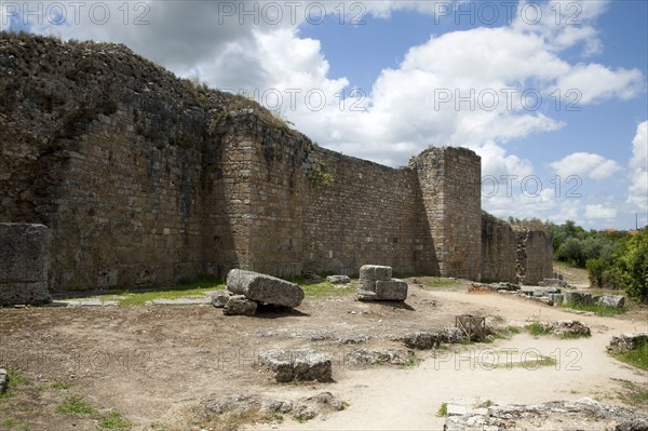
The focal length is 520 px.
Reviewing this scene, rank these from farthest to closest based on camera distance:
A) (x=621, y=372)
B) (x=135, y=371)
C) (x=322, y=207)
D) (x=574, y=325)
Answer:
(x=322, y=207) → (x=574, y=325) → (x=621, y=372) → (x=135, y=371)

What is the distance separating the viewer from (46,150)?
1077cm

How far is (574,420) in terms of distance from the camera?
5188 millimetres

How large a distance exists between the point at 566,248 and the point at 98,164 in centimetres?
4424

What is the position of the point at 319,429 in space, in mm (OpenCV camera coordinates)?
(-49, 2142, 5180)

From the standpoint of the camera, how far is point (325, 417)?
18.2 feet

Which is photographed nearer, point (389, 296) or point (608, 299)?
point (389, 296)

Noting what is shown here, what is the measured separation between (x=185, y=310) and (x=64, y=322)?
2326 mm

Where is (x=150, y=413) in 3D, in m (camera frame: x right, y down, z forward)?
(-1.81, 2.07, 5.41)

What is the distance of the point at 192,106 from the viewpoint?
14.5m

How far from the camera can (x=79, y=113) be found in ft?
37.1

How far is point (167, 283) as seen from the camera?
43.8 feet

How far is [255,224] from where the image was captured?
14.1 meters

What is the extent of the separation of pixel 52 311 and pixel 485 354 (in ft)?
24.3

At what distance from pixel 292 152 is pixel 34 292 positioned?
855 centimetres

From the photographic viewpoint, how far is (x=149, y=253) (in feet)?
42.0

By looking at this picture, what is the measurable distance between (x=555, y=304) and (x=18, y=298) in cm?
1559

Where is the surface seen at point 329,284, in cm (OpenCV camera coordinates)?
(18, 206, 1539)

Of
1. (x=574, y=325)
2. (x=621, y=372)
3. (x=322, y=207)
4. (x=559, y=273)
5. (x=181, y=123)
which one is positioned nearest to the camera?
(x=621, y=372)

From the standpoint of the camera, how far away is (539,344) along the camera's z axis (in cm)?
1073

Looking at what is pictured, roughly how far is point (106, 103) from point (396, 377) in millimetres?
8975

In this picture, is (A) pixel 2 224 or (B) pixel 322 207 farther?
(B) pixel 322 207

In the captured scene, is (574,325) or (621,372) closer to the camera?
(621,372)
